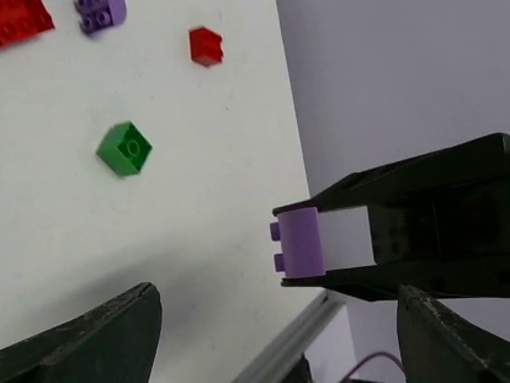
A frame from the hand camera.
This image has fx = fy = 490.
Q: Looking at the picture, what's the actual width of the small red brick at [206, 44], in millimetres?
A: 34 mm
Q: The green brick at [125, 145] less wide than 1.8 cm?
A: No
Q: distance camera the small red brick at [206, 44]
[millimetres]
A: 508 mm
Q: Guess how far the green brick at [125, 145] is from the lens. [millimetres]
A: 395 mm
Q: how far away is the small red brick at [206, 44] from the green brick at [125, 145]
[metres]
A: 0.177 m
